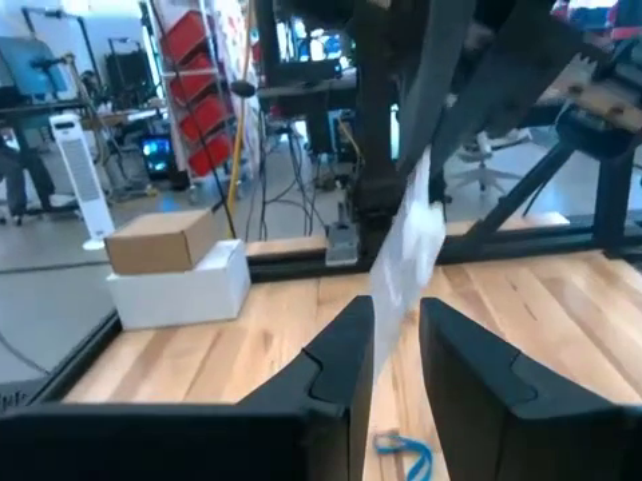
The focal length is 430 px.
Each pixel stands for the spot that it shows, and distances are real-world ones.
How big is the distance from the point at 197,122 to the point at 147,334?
3.296m

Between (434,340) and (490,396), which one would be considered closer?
(490,396)

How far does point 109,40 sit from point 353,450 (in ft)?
16.728

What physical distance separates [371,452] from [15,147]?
4.342 m

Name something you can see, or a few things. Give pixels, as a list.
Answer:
- bag (404, 261)

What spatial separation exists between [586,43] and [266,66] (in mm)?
914

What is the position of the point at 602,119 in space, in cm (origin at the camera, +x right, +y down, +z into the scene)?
(13.4, -5.8, 19.4)

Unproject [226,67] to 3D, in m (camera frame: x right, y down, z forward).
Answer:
(-0.740, -1.375, 3.522)

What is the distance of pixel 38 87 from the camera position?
143.08 inches

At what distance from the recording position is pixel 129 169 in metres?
4.024

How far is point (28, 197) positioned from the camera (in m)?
3.974

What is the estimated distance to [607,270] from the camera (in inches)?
22.72

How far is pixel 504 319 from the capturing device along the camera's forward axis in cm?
50.7

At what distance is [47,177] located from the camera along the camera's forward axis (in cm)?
381.5

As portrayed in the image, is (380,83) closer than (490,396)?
No

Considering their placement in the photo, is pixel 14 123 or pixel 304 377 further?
pixel 14 123

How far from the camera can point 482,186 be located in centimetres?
322.3

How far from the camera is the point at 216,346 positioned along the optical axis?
1.798ft
